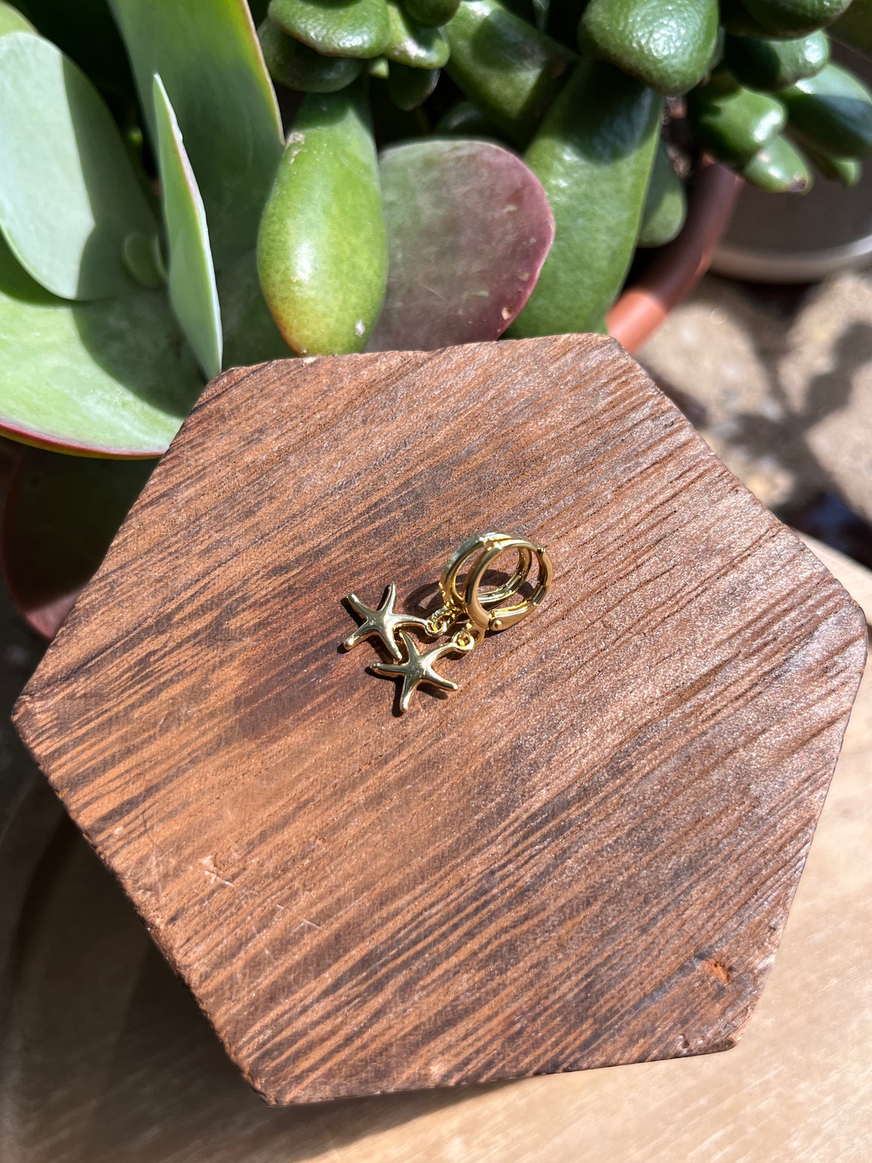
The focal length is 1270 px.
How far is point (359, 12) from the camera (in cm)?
19.0
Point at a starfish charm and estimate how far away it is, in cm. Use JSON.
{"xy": [381, 622], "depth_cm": 18.1}
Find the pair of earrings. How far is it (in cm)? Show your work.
Position in the image: (452, 612)
Edges: (373, 665), (545, 551)
Size in pixels = √((545 - 373)² + (665 - 551)²) = 206 px
Actual size ≈ 3.0 cm
Depth = focal length · actual size / size in pixels = 1270 · 3.0 / 206 = 18.5 cm
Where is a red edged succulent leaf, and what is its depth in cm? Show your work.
Position in the image: (458, 243)
Edges: (435, 348), (479, 141)
Size in pixels = √((479 - 435)² + (348 - 141)²) = 212 px
Actual size ≈ 3.5 cm
Depth = focal length · actual size / size in pixels = 1270 · 3.5 / 212 = 21.0 cm
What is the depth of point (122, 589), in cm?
18.4
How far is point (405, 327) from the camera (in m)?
0.21
